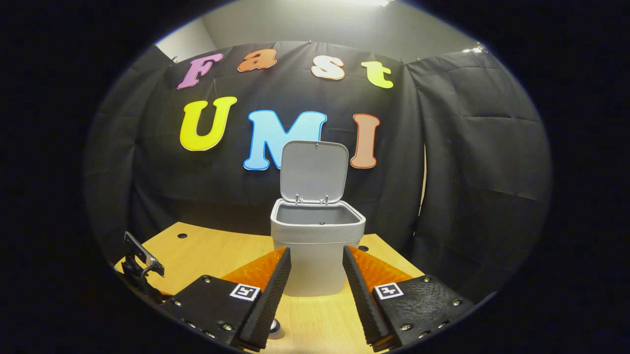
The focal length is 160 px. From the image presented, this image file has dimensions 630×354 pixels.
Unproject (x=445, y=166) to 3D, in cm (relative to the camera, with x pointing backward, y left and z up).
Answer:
(-57.5, -63.4, 8.6)

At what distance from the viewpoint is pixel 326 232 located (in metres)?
0.27

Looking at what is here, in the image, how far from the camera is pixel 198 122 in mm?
540

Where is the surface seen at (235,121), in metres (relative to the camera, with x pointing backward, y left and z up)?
(-0.593, 0.371, 0.313)

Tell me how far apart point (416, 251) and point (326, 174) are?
0.78m

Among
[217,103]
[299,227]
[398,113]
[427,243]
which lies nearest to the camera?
[299,227]

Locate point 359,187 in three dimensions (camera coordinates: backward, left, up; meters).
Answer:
(-0.782, -0.219, -0.031)

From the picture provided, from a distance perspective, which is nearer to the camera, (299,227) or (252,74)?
(299,227)

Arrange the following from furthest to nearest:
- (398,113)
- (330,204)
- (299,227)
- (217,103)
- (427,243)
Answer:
(398,113) → (427,243) → (217,103) → (330,204) → (299,227)

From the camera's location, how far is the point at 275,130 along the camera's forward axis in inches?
24.64

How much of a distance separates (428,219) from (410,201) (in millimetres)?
168

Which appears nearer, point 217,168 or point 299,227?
point 299,227

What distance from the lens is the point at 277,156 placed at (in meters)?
0.64

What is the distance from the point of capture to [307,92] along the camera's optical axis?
2.093 ft

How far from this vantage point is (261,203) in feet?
2.21

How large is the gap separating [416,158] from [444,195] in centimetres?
27.5

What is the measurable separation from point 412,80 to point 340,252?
1.16 meters

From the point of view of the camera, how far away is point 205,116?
1.801 feet

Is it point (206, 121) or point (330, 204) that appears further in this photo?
point (206, 121)

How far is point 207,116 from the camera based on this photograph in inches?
21.69

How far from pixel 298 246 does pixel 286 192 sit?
0.706ft

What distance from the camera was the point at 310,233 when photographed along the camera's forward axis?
0.27m

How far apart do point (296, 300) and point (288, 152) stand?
449 millimetres
